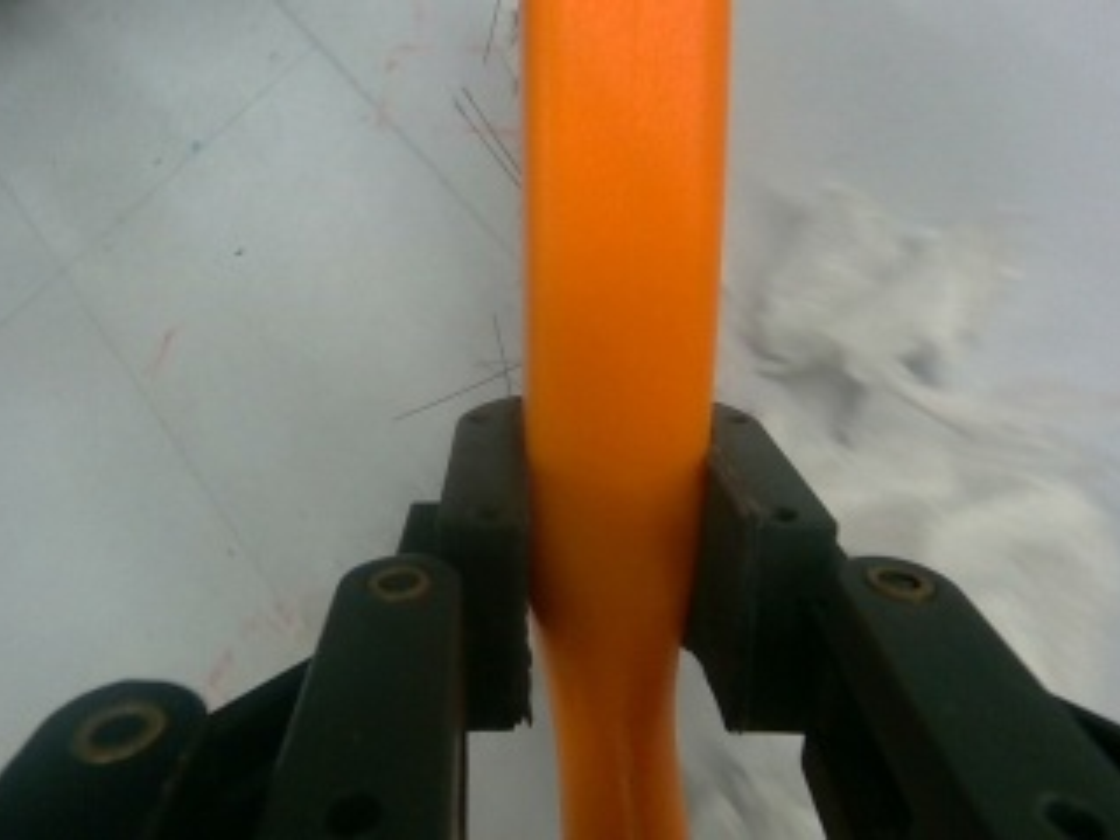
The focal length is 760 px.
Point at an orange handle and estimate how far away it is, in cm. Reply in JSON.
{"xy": [624, 57], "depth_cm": 7.9}
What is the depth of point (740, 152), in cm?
17.0
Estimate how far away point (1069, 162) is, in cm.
15.4
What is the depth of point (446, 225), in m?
0.182
